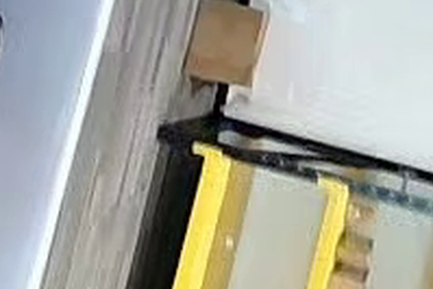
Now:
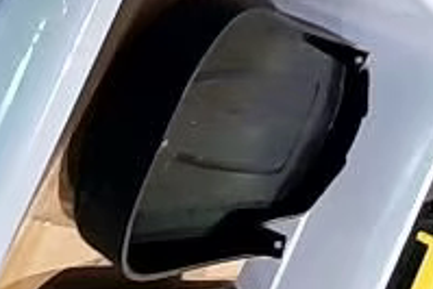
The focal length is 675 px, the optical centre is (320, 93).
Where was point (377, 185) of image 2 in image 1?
[36, 95]
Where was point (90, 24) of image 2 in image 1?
out of view
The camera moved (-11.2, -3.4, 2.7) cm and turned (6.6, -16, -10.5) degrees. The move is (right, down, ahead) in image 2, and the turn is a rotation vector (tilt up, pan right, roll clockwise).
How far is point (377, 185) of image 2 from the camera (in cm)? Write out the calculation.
In image 1: (36, 95)
Lens distortion: small
Corrected for the turn = (36, 95) rotated by (-6.6, 16, 10.5) degrees = (235, 138)
Shift in x = 235 - 377 = -142 px
Pixels from centre = 235 - 320 = -85 px
Depth = (focal length * move right - pixels from centre * move ahead) / shift = (675 * (-11.2) - (-85) * 2.7) / (-142) = (-7560 - (-229.5)) / (-142) = -7330.5 / (-142) = 51.6 cm
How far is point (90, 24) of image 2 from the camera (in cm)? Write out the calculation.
In image 1: out of view, so can't triangulate
Depth ~ 16.8 cm
